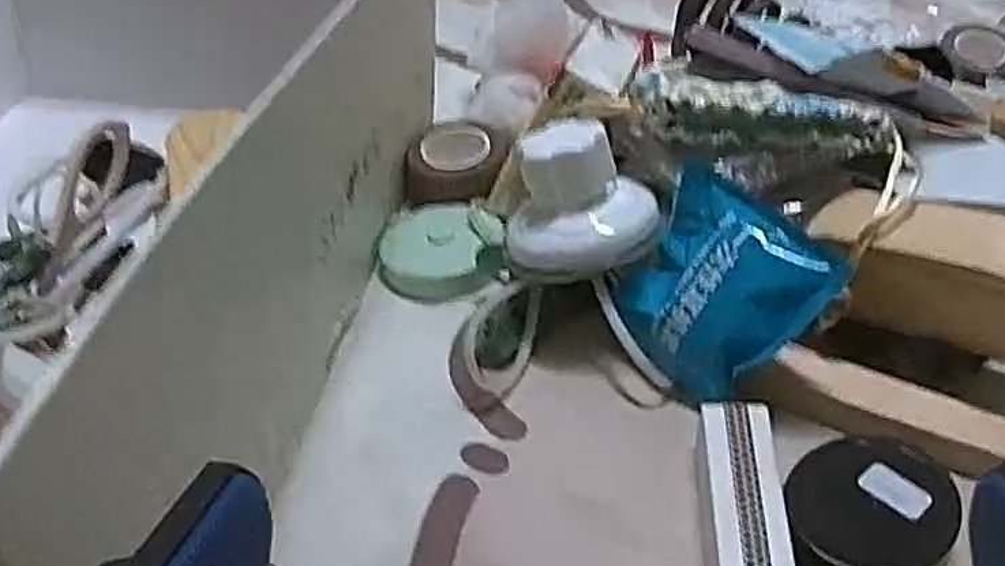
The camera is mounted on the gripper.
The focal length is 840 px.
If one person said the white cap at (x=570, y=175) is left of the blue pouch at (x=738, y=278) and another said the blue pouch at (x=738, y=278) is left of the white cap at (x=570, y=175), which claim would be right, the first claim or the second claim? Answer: the first claim
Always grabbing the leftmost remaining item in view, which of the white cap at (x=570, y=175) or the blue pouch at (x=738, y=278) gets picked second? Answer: the blue pouch
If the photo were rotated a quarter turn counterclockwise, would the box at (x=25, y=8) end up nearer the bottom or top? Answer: bottom
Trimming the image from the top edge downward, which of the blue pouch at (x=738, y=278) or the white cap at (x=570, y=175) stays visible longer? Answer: the blue pouch
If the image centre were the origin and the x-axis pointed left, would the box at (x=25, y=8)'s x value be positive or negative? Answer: positive
